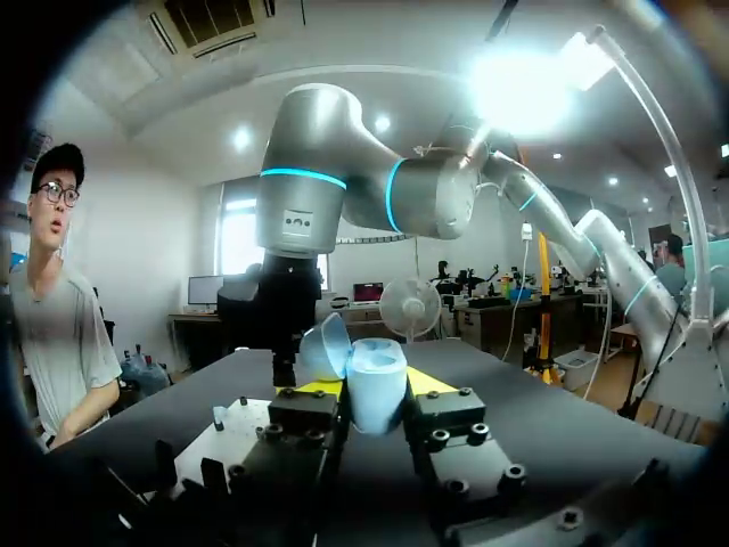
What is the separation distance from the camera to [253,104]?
1470 mm

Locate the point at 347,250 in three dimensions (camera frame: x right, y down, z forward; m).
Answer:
(-0.312, -0.330, 2.749)

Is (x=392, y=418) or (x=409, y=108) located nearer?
(x=392, y=418)

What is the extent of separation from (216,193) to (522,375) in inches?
143.42

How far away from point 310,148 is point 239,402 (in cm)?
35.4

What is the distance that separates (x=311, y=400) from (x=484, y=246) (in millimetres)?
3017

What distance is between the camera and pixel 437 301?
1223 millimetres

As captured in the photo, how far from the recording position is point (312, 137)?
191mm

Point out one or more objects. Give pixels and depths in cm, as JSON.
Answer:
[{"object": "dark table", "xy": [547, 425], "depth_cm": 18.2}, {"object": "pale blue earbud case", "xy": [378, 386], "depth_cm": 10.1}]

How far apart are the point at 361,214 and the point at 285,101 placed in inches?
6.35

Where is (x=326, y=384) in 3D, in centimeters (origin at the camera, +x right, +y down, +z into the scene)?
(-2.3, 5.1, 10.5)

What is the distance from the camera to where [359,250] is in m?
2.750

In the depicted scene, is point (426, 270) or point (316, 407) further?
point (426, 270)

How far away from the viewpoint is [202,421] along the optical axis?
220mm

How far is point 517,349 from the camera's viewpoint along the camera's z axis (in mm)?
1495

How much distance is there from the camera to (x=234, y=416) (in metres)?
0.243

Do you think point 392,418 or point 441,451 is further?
point 392,418

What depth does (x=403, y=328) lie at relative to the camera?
1206 millimetres
